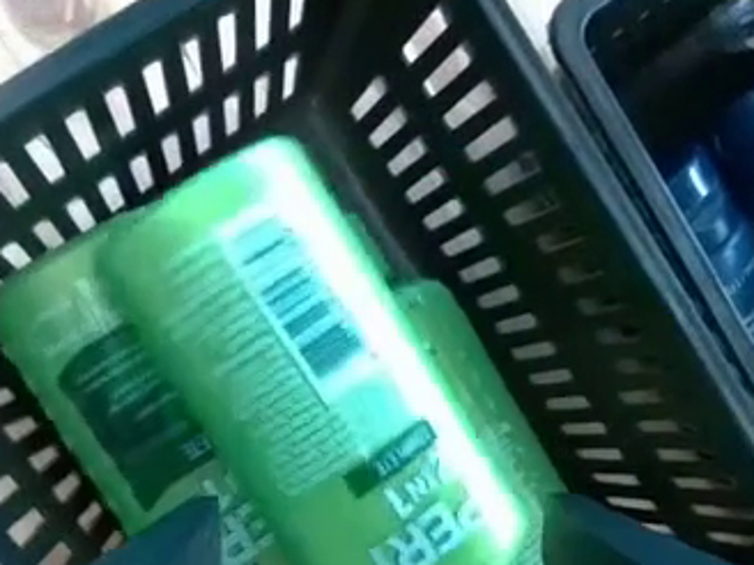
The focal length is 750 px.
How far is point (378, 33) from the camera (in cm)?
13.3
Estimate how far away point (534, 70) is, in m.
0.117
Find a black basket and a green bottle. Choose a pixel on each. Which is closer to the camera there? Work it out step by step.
Black basket: at (385, 70), depth ~ 13.7 cm
Green bottle: at (251, 292), depth ~ 11.5 cm
Depths: 11.5 < 13.7
Answer: green bottle
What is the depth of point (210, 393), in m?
0.119
